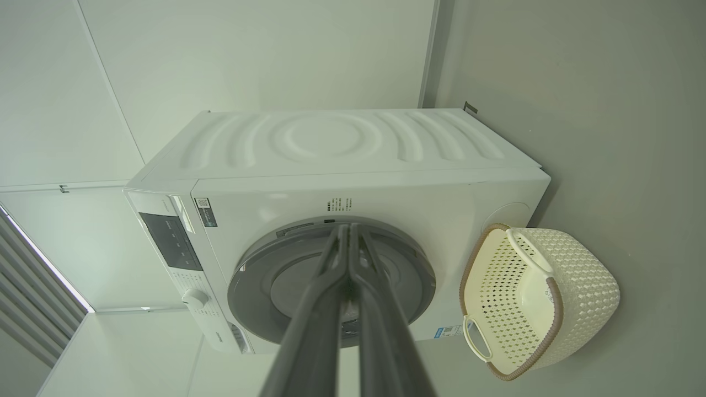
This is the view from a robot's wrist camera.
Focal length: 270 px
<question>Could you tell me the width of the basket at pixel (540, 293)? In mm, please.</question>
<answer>around 301mm</answer>
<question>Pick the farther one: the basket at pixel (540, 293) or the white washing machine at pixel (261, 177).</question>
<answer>the basket</answer>
